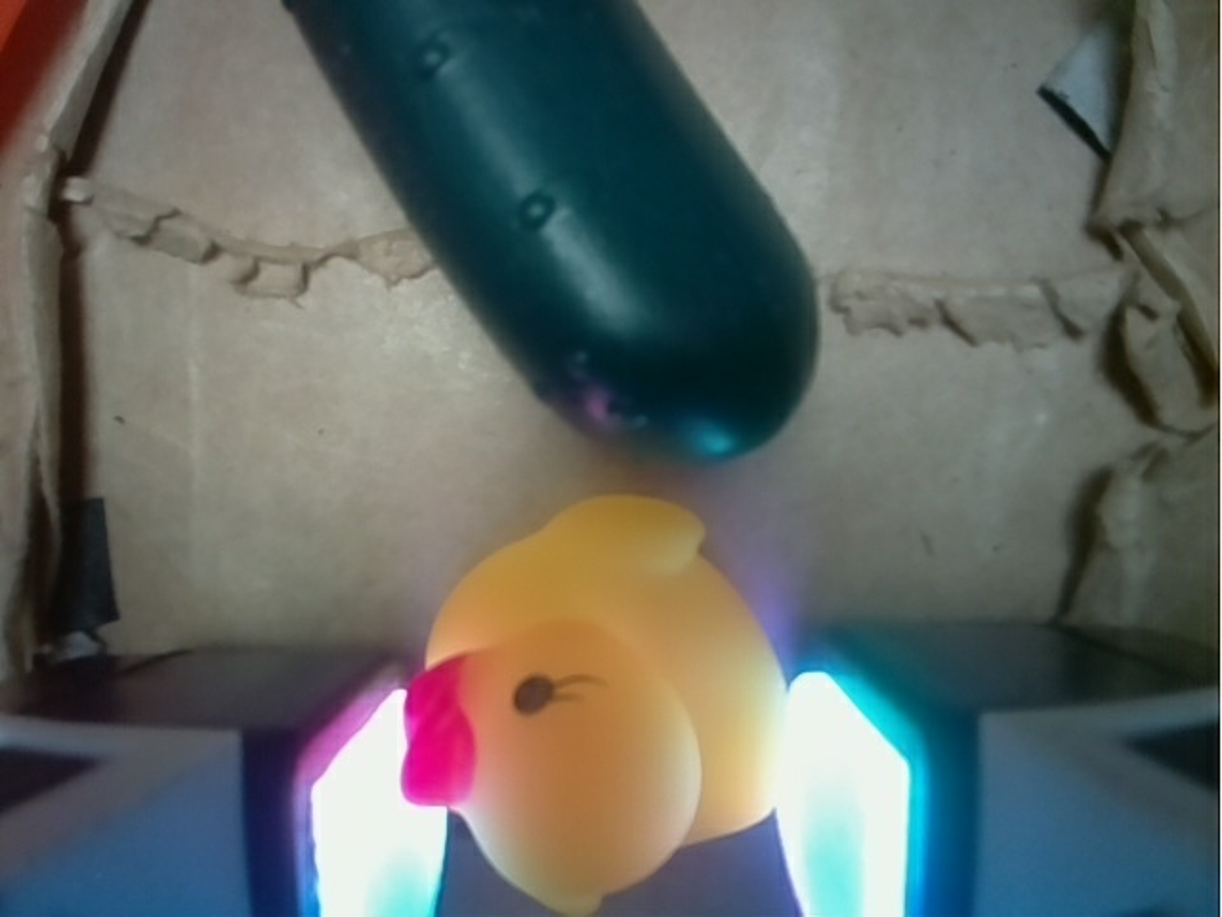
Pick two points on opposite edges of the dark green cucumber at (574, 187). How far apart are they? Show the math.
Actual size ~ 2.2 cm
Opposite edges: (447, 275), (699, 102)
Apparent size = sqrt((699 - 447)**2 + (275 - 102)**2) = 306 px
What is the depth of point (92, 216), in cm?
6.1
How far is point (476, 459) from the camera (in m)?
0.061
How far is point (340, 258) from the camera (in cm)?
6.1
